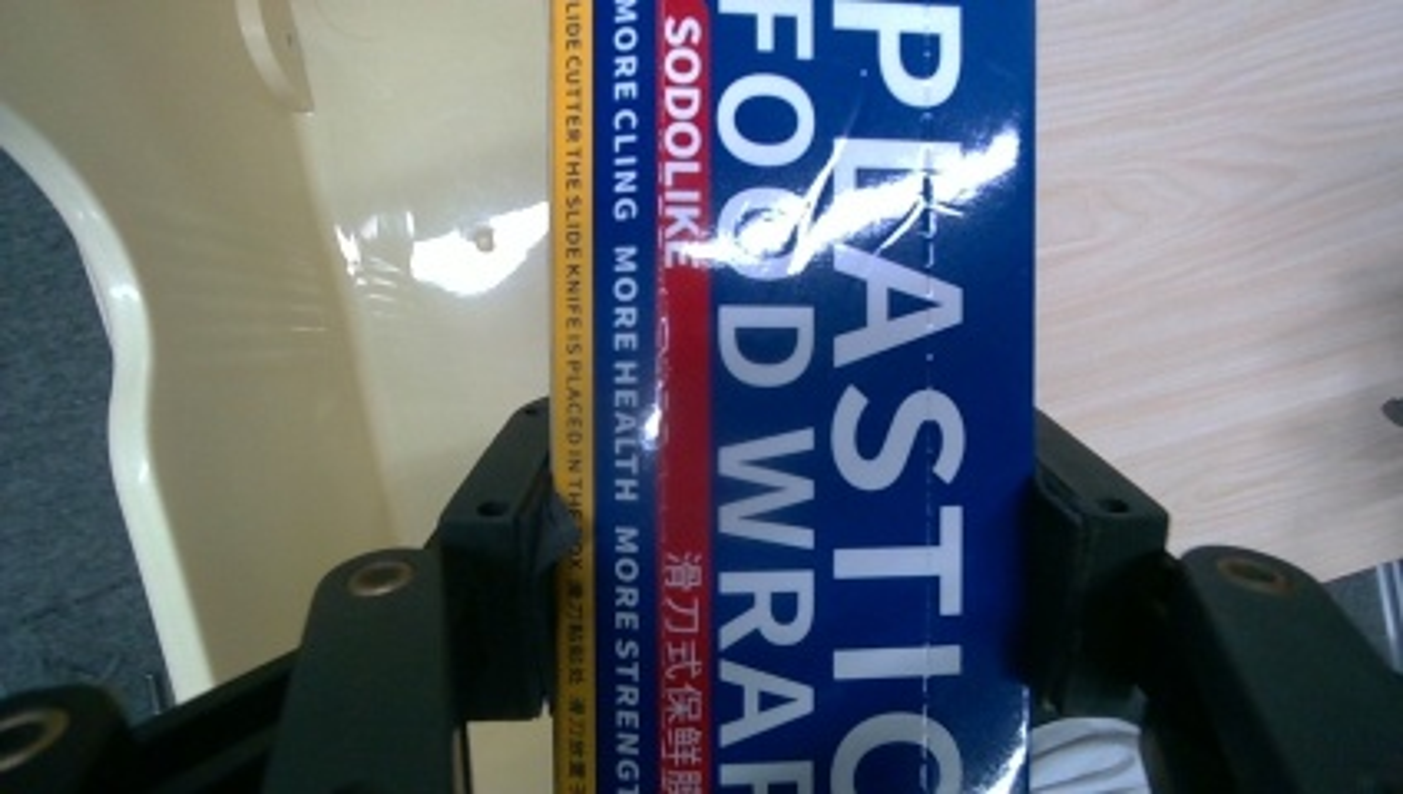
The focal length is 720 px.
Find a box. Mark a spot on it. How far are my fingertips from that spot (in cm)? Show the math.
Where the fingertips would meet: at (763, 445), depth ≈ 11.4 cm
Box: at (792, 160), depth ≈ 8.0 cm
Ahead = object depth − fingertip depth = 8.0 − 11.4 = -3.4 cm
Right of the fingertips ≈ 0.0 cm
Down from the fingertips ≈ -3.4 cm
Straight-line distance = √(ahead² + right² + down²) = √((-3.4)² + 0.0² + (-3.4)²) = 4.8 cm
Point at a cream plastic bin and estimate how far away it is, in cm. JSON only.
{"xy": [279, 153], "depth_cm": 30.0}
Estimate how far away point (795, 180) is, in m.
0.080
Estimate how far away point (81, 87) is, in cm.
20.2
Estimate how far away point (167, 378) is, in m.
0.202
